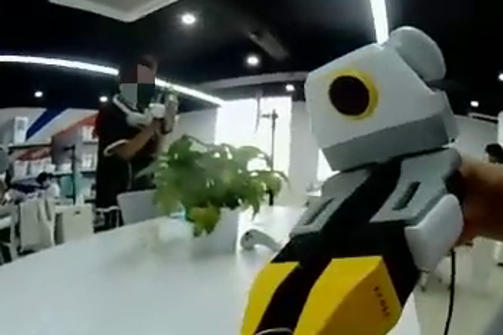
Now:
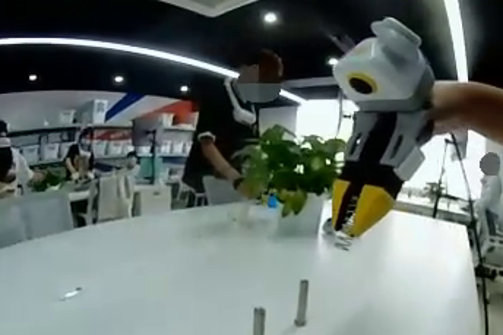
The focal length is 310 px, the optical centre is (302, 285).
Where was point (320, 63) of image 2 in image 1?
[239, 62]
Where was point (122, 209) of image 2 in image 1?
[44, 235]
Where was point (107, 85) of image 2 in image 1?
[27, 101]
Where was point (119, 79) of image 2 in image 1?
[38, 94]
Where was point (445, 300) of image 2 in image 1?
hidden
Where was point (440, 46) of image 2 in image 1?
[362, 37]
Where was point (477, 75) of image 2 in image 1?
hidden
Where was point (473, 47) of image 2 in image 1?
hidden
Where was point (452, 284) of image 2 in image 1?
hidden
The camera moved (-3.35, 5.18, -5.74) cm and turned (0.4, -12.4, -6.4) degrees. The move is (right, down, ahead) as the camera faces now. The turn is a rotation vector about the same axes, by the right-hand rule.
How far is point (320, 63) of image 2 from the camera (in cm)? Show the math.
Match in image 1: (239, 62)
Lens distortion: too large to triangulate
Depth by eye ≈ 398.0 cm
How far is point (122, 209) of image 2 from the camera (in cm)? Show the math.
Match in image 1: (44, 235)
Lens distortion: too large to triangulate
Depth by eye ≈ 243.4 cm
